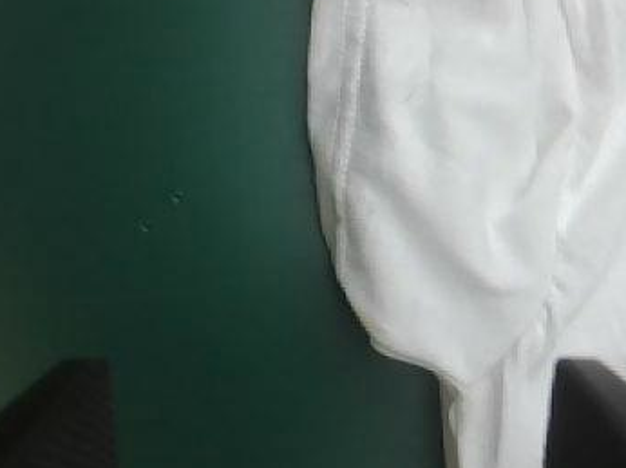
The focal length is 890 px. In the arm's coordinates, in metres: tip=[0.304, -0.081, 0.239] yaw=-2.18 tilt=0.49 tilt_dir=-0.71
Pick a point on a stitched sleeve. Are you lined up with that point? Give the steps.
Stitched sleeve: at (455, 196)
Where the gripper would land: (310, 352)
Gap right in the picture ≈ 0.044 m
Gap up in the picture ≈ 0.045 m
Picture right, in the arm's axes = (cos(yaw), sin(yaw)) = (cos(-2.18), sin(-2.18)) = (-0.572, -0.820)
Picture up, in the arm's axes = (-sin(yaw), cos(yaw)) = (0.820, -0.572)
Move = gap right * picture right + gap up * picture up = 0.044 * (-0.572, -0.820) + 0.045 * (0.820, -0.572) = (0.012, -0.062) m
Goal = tip + move = (0.304, -0.081) + (0.012, -0.062) = (0.316, -0.143) m
Distance to move = sqrt(0.012^2 + (-0.062)^2) = 0.063 m
Lined up (within 0.02 m)? 0.063 >= 0.02, so no
